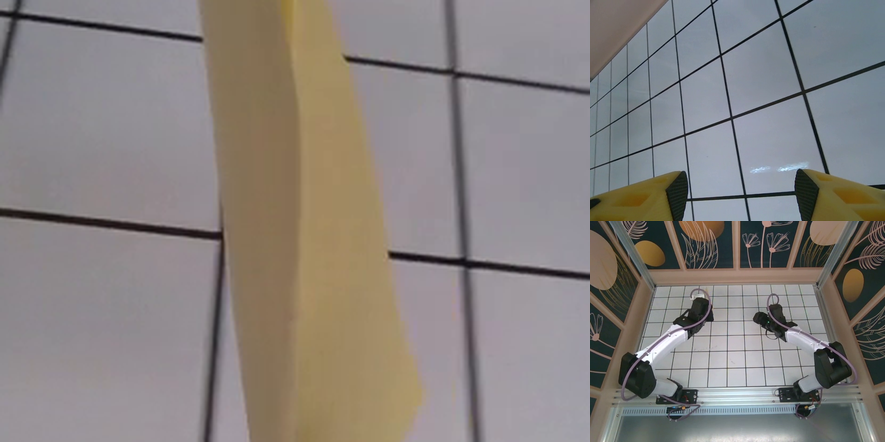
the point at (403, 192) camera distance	14.2 inches
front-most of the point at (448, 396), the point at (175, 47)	the point at (448, 396)
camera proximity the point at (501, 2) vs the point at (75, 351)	the point at (75, 351)
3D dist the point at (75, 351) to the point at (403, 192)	6.0 inches
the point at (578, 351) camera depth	13.2 inches
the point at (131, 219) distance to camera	13.2 inches
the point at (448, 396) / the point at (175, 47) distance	7.6 inches
